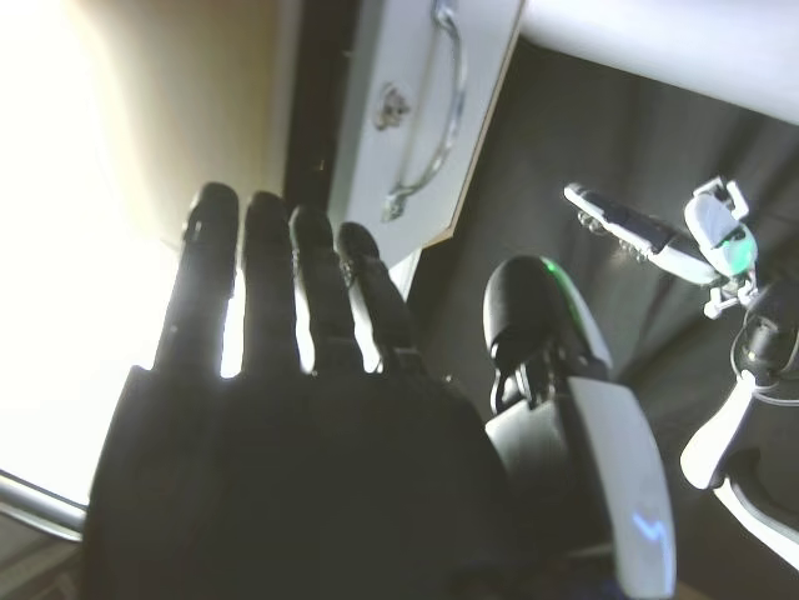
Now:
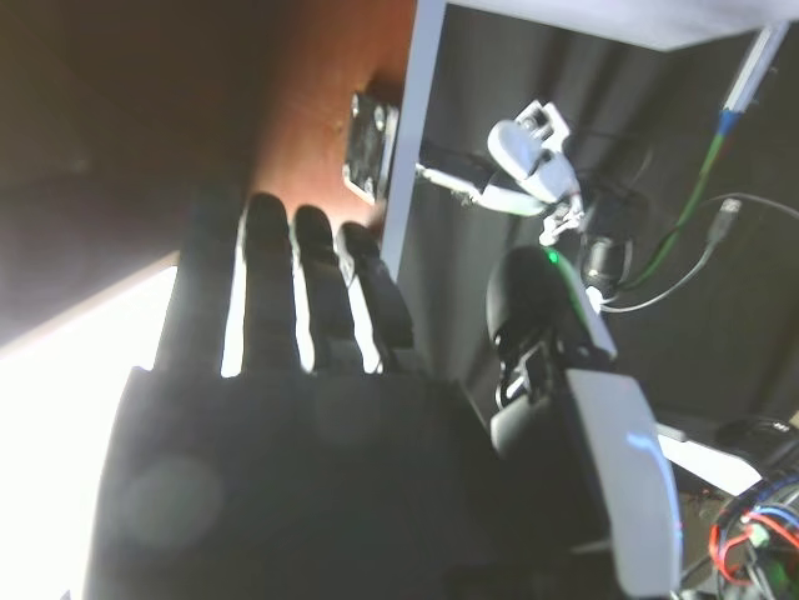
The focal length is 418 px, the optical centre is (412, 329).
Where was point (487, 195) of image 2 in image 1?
[662, 255]
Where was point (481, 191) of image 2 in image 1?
[657, 251]
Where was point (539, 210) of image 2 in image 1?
[711, 280]
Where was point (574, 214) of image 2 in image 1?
[747, 291]
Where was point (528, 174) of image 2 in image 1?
[714, 246]
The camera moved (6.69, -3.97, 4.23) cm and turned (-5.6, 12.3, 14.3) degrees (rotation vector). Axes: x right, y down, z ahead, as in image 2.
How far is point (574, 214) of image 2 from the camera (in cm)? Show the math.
Match in image 1: (747, 291)
Lens distortion: too large to triangulate
Estimated depth ≈ 48.6 cm
